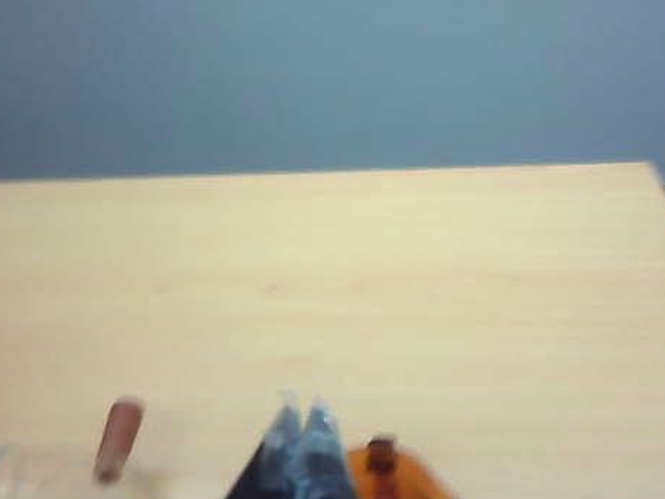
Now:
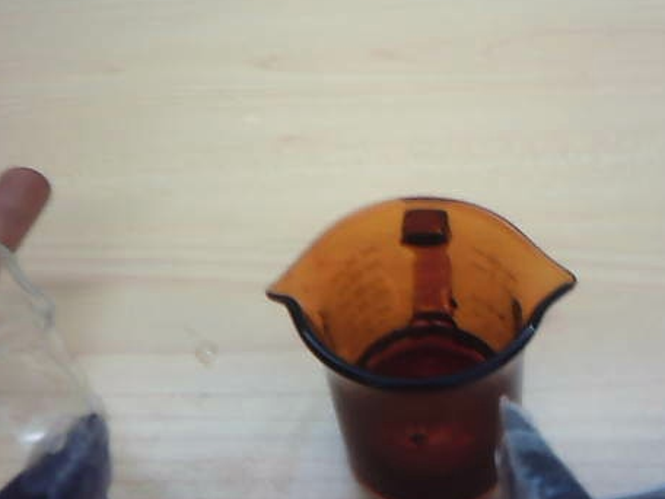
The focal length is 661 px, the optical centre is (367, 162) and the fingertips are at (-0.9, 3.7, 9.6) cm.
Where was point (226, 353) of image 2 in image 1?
out of view
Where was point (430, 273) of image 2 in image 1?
[383, 494]
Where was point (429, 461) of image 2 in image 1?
out of view
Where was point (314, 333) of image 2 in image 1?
out of view
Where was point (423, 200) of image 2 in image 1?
[381, 447]
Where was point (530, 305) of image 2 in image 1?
out of view
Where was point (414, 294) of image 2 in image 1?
out of view
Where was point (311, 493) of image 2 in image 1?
out of view
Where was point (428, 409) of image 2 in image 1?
out of view
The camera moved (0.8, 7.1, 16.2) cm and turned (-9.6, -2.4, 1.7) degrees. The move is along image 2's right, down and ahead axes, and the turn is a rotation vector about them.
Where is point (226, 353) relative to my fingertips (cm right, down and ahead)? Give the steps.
Same point in image 1: out of view, so can't triangulate
Depth by eye ≈ 22.0 cm
Right of the camera = (x - centre x) × depth / focal length = (226 - 367) × 22.0 / 661 = -4.7 cm
Down from the camera = (y - centre y) × depth / focal length = (353 - 162) × 22.0 / 661 = 6.4 cm
Offset = (right, down, depth) - fingertips = (-4.7, 6.4, 22.0) - (-0.9, 3.7, 9.6) = (-3.8, 2.7, 12.4) cm
Between the fingers? no
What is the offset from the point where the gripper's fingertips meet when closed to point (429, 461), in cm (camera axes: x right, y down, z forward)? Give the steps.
Same point in image 1: out of view, so can't triangulate
Depth by eye ≈ 15.8 cm
Right of the camera = (x - centre x) × depth / focal length = (429 - 367) × 15.8 / 661 = 1.5 cm
Down from the camera = (y - centre y) × depth / focal length = (461 - 162) × 15.8 / 661 = 7.1 cm
Offset = (right, down, depth) - fingertips = (1.5, 7.1, 15.8) - (-0.9, 3.7, 9.6) = (2.4, 3.4, 6.2) cm
Between the fingers? no
